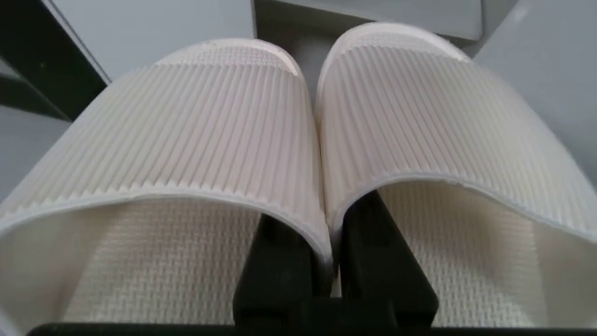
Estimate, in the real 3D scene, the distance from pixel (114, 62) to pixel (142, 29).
3.2 in

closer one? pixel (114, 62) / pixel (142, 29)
pixel (142, 29)

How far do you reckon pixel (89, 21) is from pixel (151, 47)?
2.6 in

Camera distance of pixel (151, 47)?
13.8 in

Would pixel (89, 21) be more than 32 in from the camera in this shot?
no

